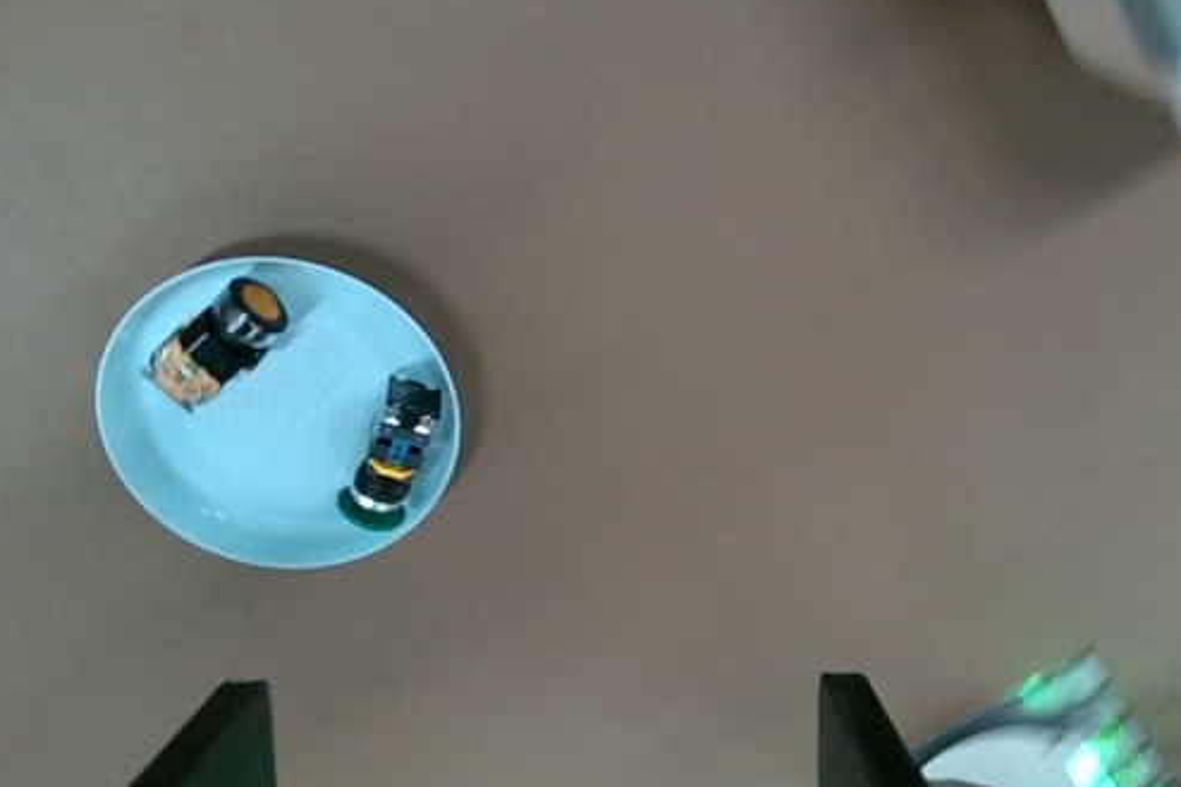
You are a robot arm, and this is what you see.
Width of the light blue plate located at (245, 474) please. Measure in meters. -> 0.184
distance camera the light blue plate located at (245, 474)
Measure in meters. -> 0.516
